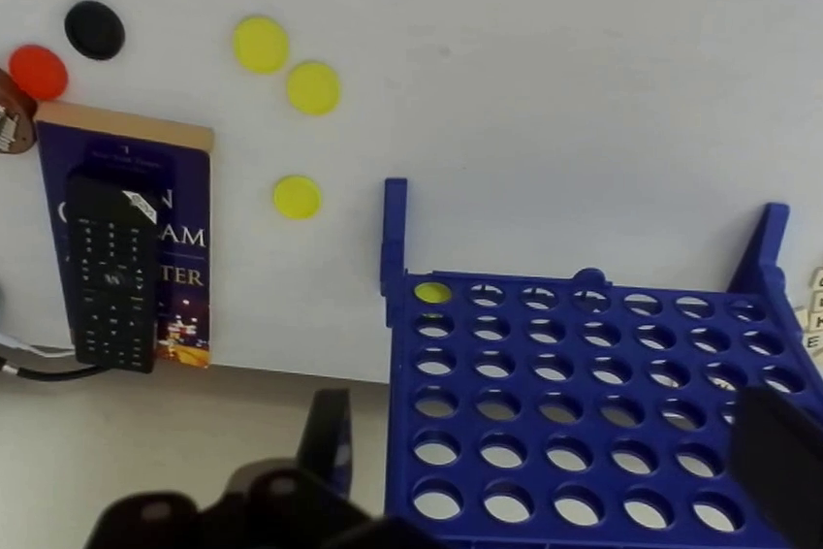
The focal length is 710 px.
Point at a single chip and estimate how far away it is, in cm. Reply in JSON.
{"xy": [297, 197], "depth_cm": 49.1}
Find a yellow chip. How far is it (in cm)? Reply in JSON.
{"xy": [431, 292], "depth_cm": 47.2}
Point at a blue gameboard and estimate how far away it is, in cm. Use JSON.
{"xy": [469, 446], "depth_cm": 37.2}
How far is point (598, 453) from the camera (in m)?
0.375
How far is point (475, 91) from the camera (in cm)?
44.1
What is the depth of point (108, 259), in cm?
46.0
